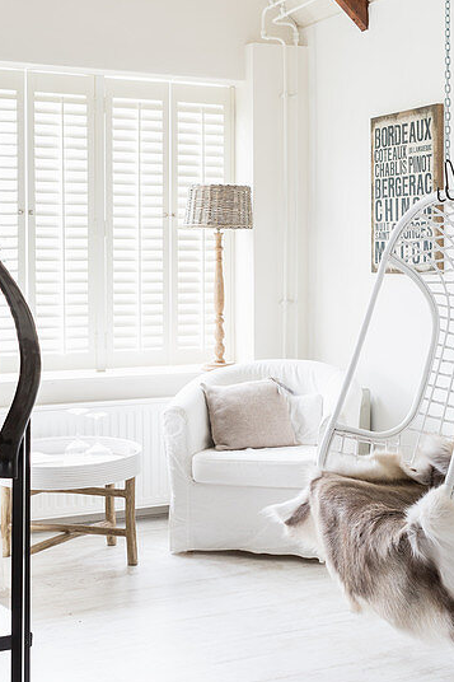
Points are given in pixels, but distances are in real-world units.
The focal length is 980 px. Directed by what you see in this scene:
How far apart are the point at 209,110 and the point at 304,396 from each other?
173cm

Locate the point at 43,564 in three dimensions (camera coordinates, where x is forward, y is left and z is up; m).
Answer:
(4.41, 0.80, -0.97)

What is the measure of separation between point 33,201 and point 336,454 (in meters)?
2.21

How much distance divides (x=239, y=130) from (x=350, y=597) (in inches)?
127

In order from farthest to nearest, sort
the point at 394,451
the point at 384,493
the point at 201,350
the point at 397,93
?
the point at 201,350 > the point at 397,93 > the point at 394,451 > the point at 384,493

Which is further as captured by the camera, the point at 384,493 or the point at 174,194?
the point at 174,194

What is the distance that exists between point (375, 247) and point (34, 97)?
190 centimetres

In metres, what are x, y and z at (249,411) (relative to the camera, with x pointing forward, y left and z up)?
(4.61, -0.11, -0.33)

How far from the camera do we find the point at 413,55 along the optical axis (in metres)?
4.54

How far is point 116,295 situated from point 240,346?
0.77m

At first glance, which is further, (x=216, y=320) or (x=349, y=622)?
(x=216, y=320)

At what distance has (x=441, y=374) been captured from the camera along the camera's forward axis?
3804mm

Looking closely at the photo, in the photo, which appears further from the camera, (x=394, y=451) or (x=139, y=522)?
(x=139, y=522)

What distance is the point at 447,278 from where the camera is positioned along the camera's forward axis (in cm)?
439

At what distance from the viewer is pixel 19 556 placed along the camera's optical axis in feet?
7.40

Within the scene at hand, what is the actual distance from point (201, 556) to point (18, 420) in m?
2.45

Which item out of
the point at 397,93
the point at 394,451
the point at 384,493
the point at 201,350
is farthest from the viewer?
the point at 201,350

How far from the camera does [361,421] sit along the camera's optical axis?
476 centimetres

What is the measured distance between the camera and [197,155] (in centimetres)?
540

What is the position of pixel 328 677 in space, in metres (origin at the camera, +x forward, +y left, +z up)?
(3.22, -0.33, -1.07)

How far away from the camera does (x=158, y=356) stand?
5.40 meters

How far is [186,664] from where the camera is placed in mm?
3322

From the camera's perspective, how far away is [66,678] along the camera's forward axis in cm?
321
